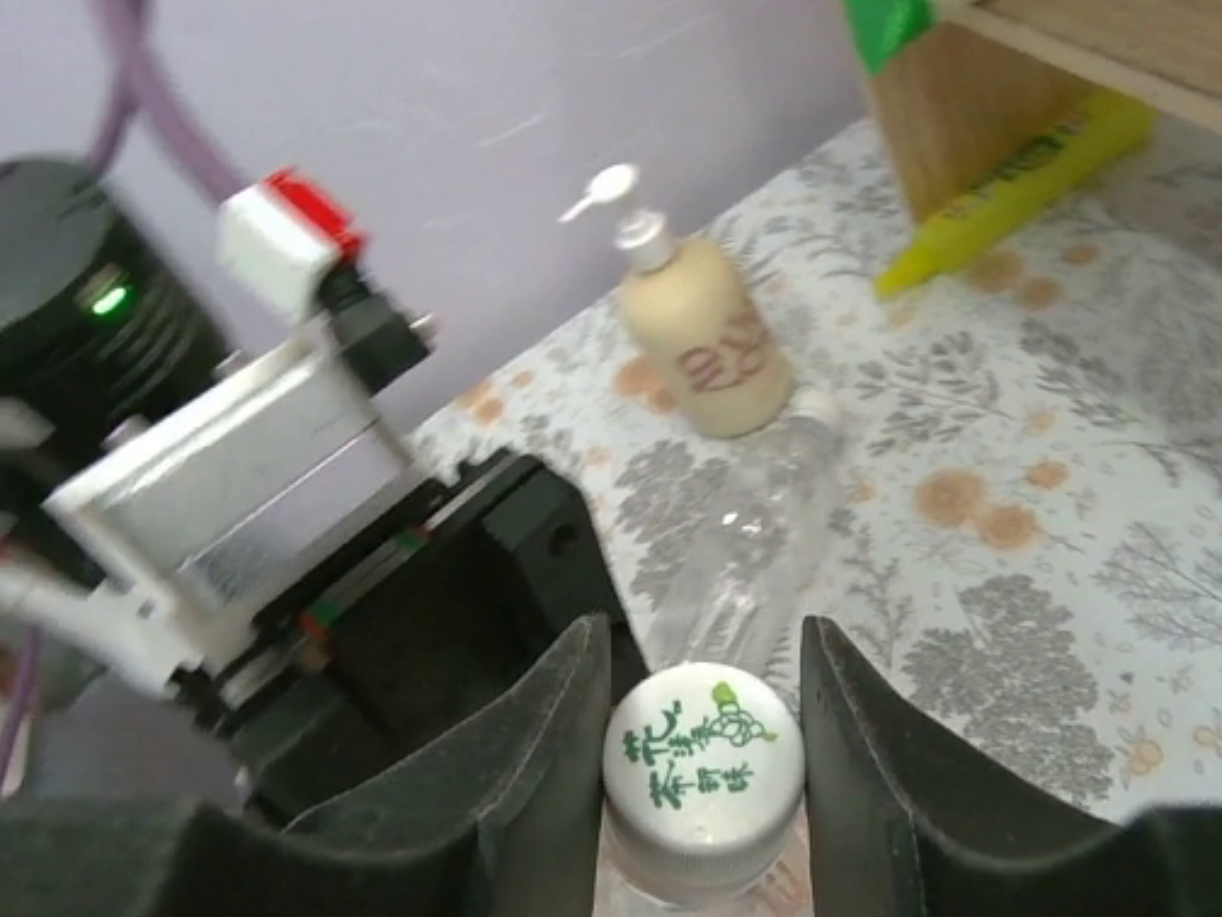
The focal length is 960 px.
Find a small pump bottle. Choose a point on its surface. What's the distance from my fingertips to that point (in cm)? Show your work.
Where the fingertips would meet: at (709, 638), depth ≈ 14.9 cm
Small pump bottle: at (687, 311), depth ≈ 56.0 cm
Ahead = object depth - fingertip depth = 56.0 - 14.9 = 41.1 cm
Right of the fingertips ≈ -1.7 cm
Down from the fingertips ≈ -13.8 cm
Total distance = sqrt(ahead^2 + right^2 + down^2) = sqrt(41.1^2 + (-1.7)^2 + (-13.8)^2) = 43.4 cm
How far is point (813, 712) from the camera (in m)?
0.125
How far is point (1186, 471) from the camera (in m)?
0.490
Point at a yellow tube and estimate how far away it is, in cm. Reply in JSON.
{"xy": [1114, 122], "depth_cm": 61.7}
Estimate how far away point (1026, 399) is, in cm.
55.9
